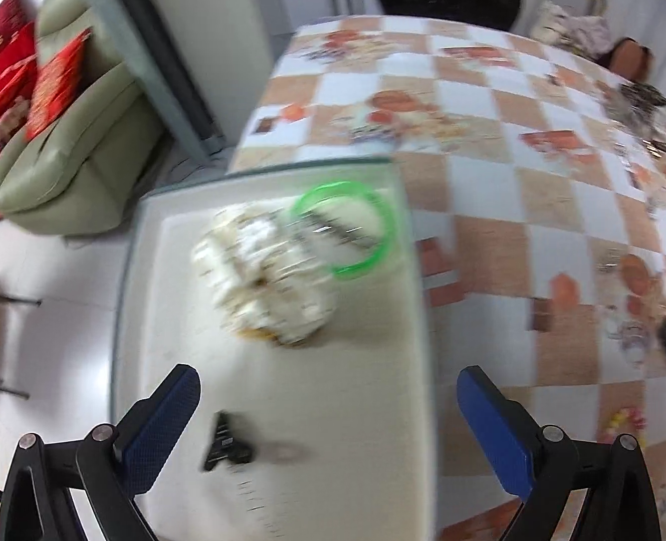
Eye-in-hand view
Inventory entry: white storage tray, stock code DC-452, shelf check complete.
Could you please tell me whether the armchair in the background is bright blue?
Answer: No, it's pale green.
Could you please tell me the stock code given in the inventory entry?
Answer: The stock code is DC-452.
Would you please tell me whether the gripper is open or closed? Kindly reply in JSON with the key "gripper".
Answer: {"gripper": "open"}
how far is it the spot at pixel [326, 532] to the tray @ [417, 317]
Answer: 15.3cm
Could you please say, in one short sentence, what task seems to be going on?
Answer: The gripper seems to be picking up or placing small items in a white tray on a table.
